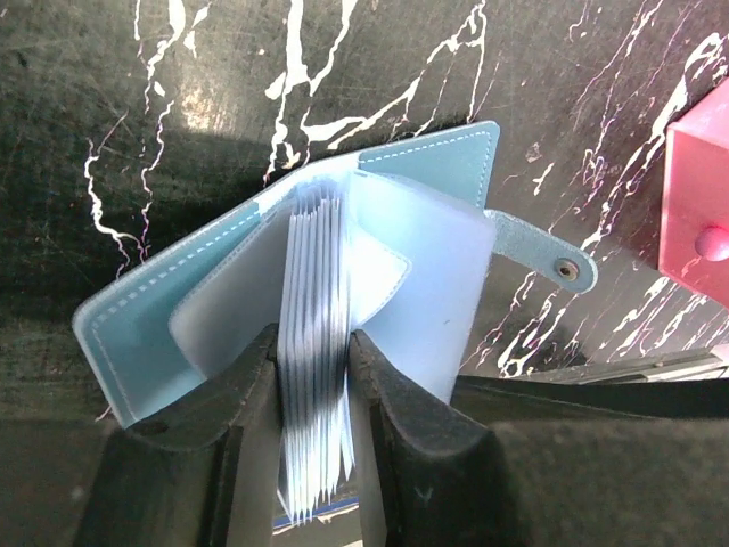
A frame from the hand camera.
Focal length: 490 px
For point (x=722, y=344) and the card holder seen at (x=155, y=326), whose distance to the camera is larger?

Point (x=722, y=344)

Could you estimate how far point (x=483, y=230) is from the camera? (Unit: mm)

186 millimeters

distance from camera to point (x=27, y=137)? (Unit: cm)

10.8 centimeters

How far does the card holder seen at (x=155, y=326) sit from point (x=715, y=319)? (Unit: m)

0.602 meters

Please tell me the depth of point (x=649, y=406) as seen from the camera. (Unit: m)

0.151 meters

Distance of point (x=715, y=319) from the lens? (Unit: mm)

555 millimeters

